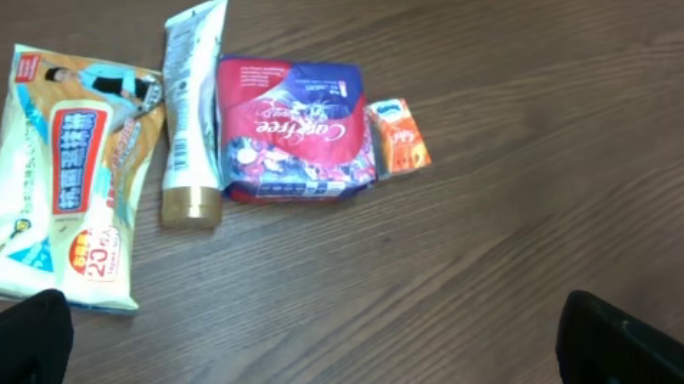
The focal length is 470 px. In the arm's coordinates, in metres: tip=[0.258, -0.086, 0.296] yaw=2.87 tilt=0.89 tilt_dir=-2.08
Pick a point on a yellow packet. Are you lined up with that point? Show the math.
Yellow packet: at (83, 113)
Going straight down, the gripper lands at: (196, 340)
Error right in the image ≈ -0.105 m
Error up in the image ≈ 0.162 m
Image right, in the arm's axes = (cos(yaw), sin(yaw)) = (cos(2.87), sin(2.87)) = (-0.963, 0.268)
Image up, in the arm's axes = (-sin(yaw), cos(yaw)) = (-0.268, -0.963)
Move = error right × image right + error up × image up = -0.105 × (-0.963, 0.268) + 0.162 × (-0.268, -0.963) = (0.058, -0.184) m
New position = tip + move = (0.258, -0.086) + (0.058, -0.184) = (0.316, -0.270) m
Length of the move = √(0.058² + (-0.184)²) = 0.193 m
Lined up (within 0.02 m)? 0.193 ≥ 0.02, so no
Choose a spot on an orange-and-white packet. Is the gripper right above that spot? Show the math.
Orange-and-white packet: at (402, 156)
Going straight down, the gripper lands at: (196, 340)
Error right in the image ≈ 0.173 m
Error up in the image ≈ 0.164 m
Image right, in the arm's axes = (cos(yaw), sin(yaw)) = (cos(2.87), sin(2.87)) = (-0.963, 0.268)
Image up, in the arm's axes = (-sin(yaw), cos(yaw)) = (-0.268, -0.963)
Move = error right × image right + error up × image up = 0.173 × (-0.963, 0.268) + 0.164 × (-0.268, -0.963) = (-0.211, -0.112) m
New position = tip + move = (0.258, -0.086) + (-0.211, -0.112) = (0.047, -0.198) m
Length of the move = √((-0.211)² + (-0.112)²) = 0.239 m
Lined up (within 0.02 m)? 0.239 ≥ 0.02, so no
